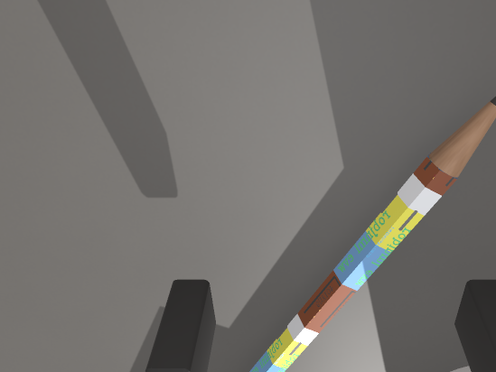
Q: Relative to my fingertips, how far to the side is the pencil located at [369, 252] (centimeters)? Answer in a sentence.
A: It comes to 0.8 centimetres right.
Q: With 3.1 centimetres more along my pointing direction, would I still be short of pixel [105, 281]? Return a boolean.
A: False
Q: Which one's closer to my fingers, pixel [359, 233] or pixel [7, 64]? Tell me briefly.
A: closer: pixel [359, 233]
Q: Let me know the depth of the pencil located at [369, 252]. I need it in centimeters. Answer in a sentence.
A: It's roughly 11.4 centimetres from the lens.
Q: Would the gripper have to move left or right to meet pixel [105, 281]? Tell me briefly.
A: Left, judging by the image.
